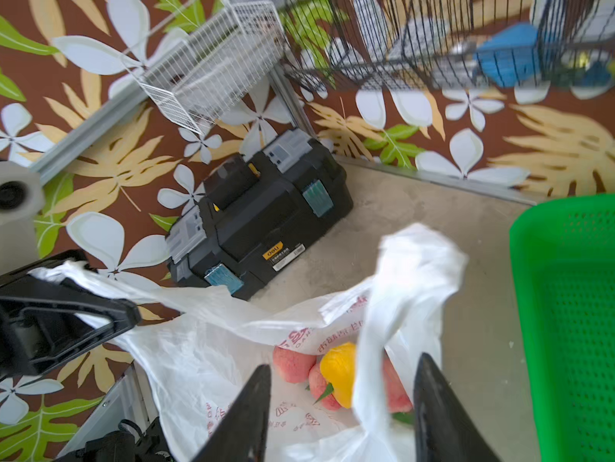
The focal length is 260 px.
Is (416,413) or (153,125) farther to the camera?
(153,125)

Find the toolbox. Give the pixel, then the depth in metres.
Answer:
(258, 223), 0.528 metres

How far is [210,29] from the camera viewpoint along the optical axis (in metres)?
0.570

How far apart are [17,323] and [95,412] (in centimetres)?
68.9

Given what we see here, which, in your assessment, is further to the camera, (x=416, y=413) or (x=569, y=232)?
(x=569, y=232)

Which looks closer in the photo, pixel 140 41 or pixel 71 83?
pixel 71 83

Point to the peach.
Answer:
[292,365]

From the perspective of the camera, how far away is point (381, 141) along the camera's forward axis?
2.117 feet

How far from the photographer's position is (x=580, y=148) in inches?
14.40

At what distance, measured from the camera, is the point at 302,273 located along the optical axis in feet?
1.969

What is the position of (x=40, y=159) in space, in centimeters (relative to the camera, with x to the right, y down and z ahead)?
(-45.0, -11.2, 46.3)

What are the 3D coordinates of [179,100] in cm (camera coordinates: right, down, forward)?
(-21.4, -20.4, 44.9)

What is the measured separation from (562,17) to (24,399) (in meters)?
1.097

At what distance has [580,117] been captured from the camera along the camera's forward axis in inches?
13.39

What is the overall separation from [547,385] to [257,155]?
1.990 feet

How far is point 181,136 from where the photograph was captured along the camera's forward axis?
62.3cm

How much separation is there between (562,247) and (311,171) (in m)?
0.419

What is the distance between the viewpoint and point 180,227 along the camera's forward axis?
596mm

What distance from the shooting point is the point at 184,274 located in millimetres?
516
